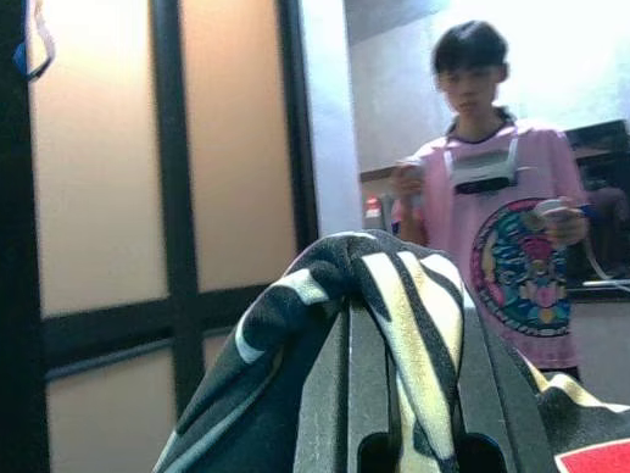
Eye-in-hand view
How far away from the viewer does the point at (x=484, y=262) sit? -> 49.5 in
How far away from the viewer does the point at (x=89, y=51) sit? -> 35.7 in
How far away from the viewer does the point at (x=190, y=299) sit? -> 39.6 in
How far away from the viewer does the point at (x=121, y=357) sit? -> 35.5 in
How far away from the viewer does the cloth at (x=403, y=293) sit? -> 3.4 in
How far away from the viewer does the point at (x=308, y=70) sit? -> 50.4 in
